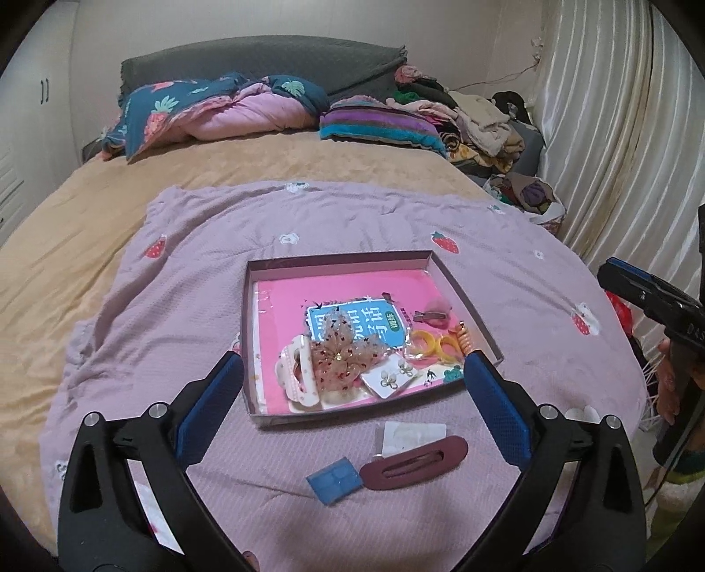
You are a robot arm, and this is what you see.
Who's farther from the camera here, the point at 223,456 or the point at 194,426? Answer: point at 223,456
distance camera the point at 139,167
(in centimeters) Answer: 75.2
From the camera, how far is the point at 463,82 in centimeters? Answer: 170.5
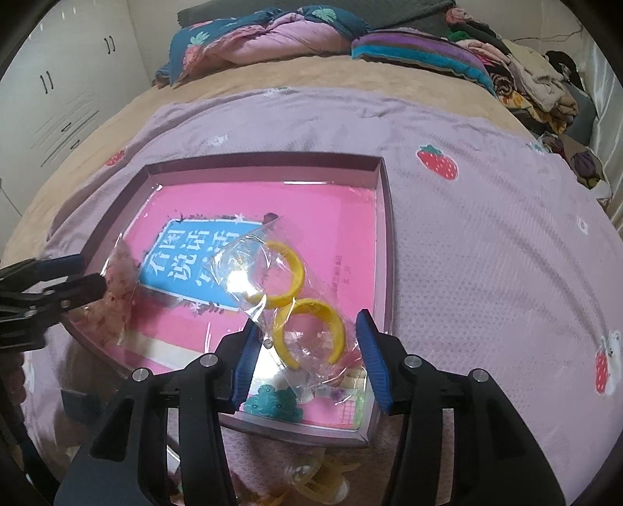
Who's farther from the camera here, the point at 485,112 or the point at 173,295? Answer: point at 485,112
distance camera the point at 146,132
(in centimeters) Answer: 37.3
From the camera, how far is the point at 284,166 in centimeters? Answer: 23.2
